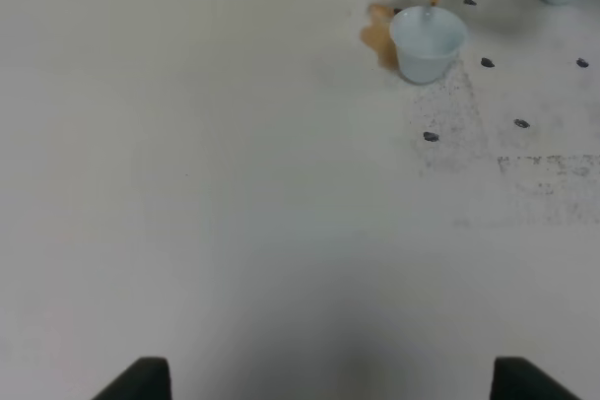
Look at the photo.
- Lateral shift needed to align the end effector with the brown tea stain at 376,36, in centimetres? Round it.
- right by 5 centimetres
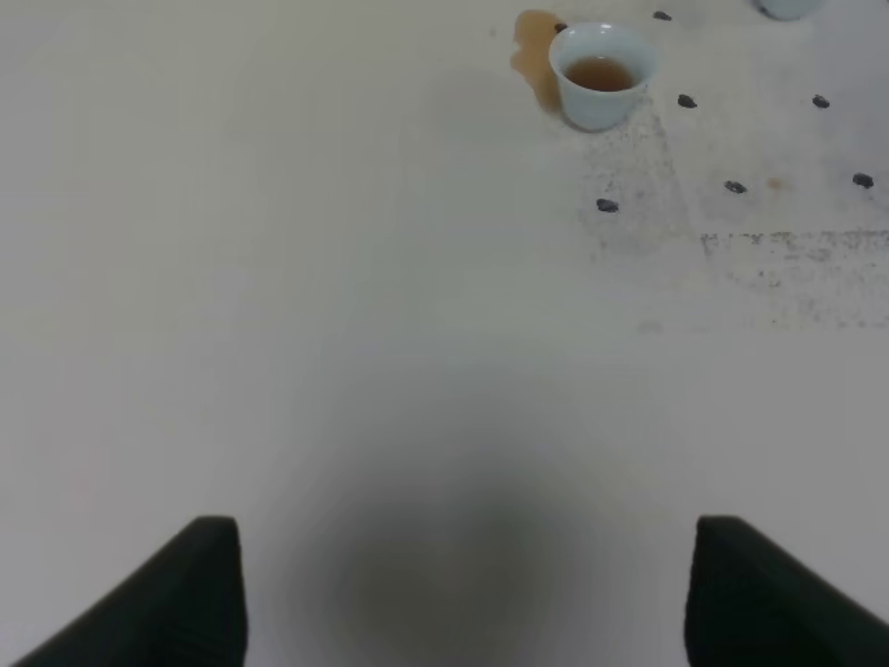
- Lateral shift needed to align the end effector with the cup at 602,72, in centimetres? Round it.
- right by 8 centimetres
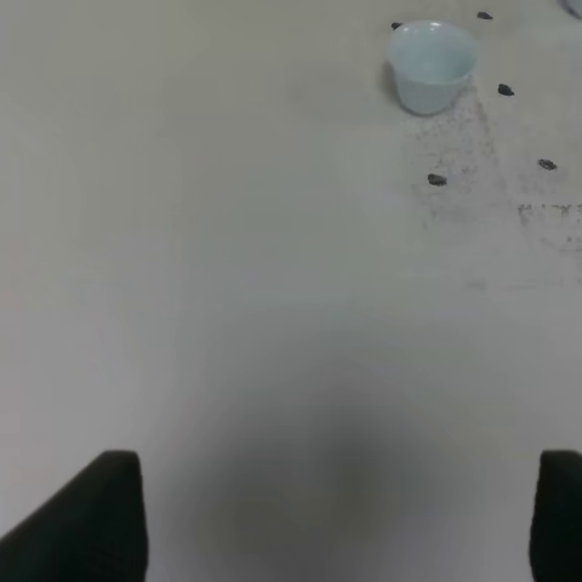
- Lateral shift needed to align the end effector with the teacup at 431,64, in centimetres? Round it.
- right by 7 centimetres
